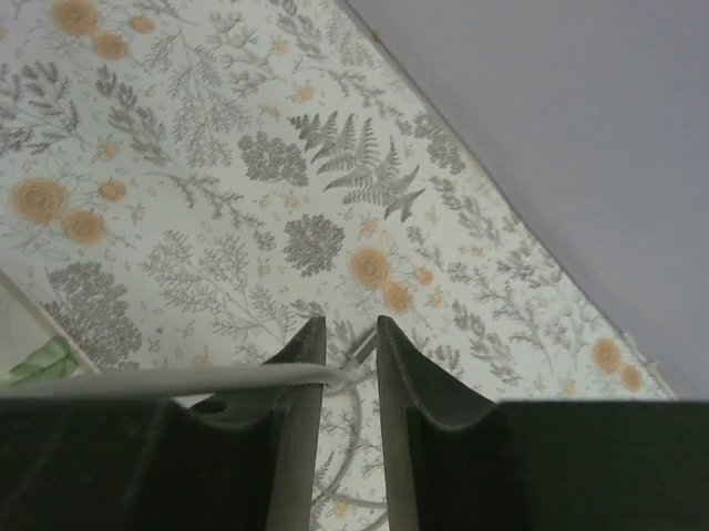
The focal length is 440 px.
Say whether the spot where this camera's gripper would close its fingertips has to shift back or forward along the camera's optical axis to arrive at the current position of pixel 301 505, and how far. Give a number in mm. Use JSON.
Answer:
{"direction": "back", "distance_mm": 53}

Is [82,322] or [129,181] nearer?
[82,322]

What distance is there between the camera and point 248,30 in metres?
0.447

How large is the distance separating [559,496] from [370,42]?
0.554m

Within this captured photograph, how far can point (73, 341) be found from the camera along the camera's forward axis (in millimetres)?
332

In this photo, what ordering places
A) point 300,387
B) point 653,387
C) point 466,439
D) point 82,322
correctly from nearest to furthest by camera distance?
1. point 466,439
2. point 300,387
3. point 82,322
4. point 653,387

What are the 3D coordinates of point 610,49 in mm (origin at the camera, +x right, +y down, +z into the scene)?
(207, -179, 347)

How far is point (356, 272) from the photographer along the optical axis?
0.420 meters

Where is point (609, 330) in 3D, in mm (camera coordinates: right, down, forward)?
(292, 69, 495)

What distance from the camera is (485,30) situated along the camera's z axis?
41.4cm

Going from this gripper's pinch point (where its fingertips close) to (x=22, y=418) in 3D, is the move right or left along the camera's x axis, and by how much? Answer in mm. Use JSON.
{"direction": "left", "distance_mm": 24}

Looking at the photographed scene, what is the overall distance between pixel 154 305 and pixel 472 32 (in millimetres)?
393

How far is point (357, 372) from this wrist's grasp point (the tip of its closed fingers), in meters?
0.260

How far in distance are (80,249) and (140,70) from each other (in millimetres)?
179

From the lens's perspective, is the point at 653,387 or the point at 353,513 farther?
the point at 653,387

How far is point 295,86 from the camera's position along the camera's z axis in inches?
17.64

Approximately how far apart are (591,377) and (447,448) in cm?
50.4

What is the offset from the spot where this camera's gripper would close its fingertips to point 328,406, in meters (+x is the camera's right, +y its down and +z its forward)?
(-0.022, 0.101, 0.235)

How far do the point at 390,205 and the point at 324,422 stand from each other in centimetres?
22.0

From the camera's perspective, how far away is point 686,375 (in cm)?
48.9

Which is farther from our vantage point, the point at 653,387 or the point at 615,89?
the point at 653,387

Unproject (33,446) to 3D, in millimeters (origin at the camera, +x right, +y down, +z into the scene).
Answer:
(-23, 13, 31)

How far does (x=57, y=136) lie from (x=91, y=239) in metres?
0.097

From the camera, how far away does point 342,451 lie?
378mm

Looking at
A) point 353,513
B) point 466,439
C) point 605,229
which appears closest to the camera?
point 466,439

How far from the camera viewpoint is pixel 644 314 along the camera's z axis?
1.576ft

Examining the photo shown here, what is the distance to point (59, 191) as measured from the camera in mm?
359
